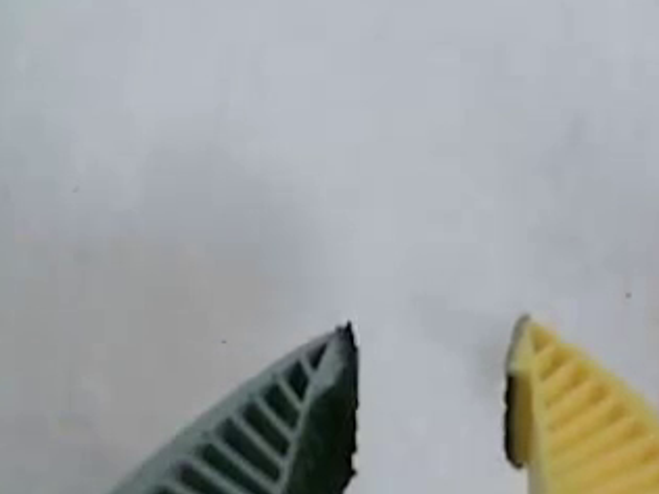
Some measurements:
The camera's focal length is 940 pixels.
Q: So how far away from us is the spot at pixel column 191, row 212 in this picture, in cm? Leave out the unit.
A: 20.0
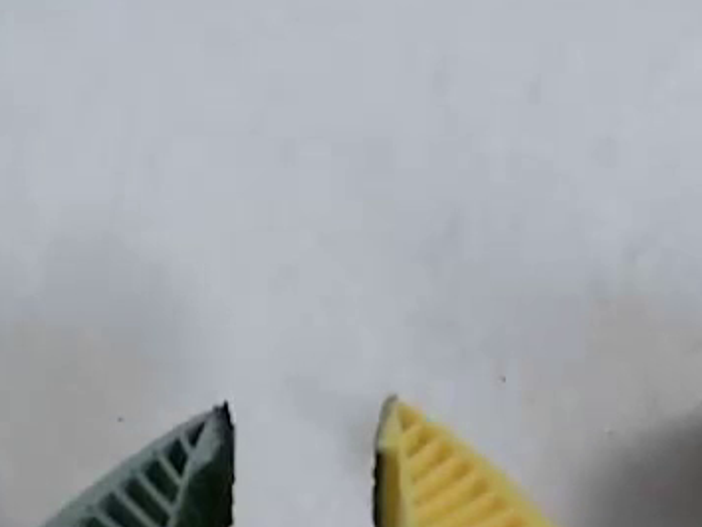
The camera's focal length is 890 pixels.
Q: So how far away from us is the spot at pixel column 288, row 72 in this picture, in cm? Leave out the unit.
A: 21.6
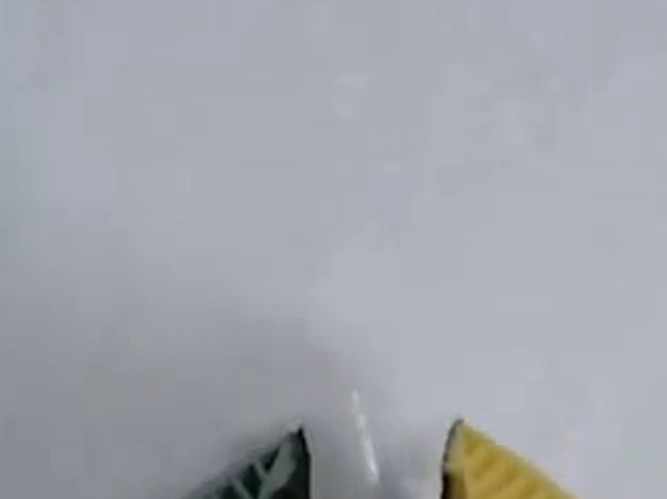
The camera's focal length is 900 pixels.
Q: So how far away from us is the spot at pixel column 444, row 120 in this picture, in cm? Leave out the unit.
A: 16.1
